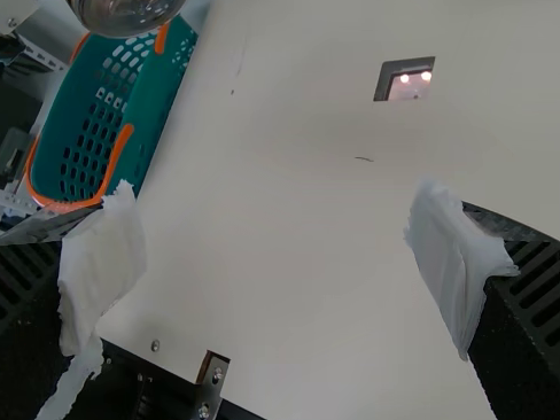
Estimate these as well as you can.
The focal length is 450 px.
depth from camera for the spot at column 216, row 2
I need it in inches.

About 29.5 in from the camera.

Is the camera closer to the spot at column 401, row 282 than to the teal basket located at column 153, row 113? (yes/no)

yes

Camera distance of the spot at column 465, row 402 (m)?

Maybe 0.347 m.

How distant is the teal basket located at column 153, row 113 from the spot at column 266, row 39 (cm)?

20.7 cm

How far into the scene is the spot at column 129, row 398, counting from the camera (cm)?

55.8 cm, roughly.

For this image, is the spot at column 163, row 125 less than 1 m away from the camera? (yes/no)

yes

